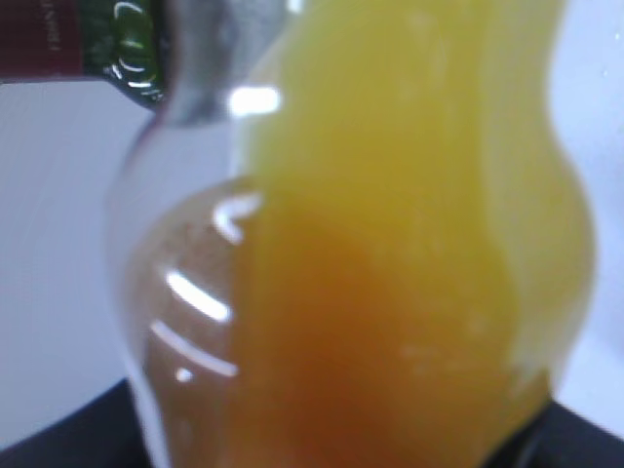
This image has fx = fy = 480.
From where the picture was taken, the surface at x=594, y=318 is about 16.0 centimeters away.
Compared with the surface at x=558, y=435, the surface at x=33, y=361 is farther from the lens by 27.8 centimeters.
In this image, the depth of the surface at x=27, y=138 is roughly 31.2 centimeters.
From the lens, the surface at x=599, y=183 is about 15.3 centimeters away.
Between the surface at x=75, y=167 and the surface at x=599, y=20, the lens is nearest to the surface at x=599, y=20.
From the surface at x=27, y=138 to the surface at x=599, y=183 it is 32.0 centimeters.
